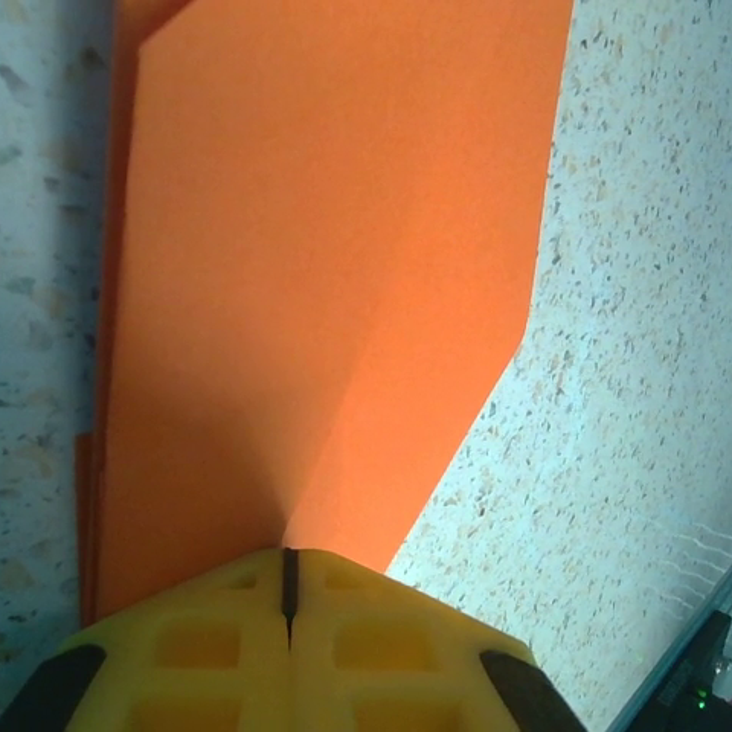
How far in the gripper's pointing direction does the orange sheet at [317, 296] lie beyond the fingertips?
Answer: 0.7 centimetres.
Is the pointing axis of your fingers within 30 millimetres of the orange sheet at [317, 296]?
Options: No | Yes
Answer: No
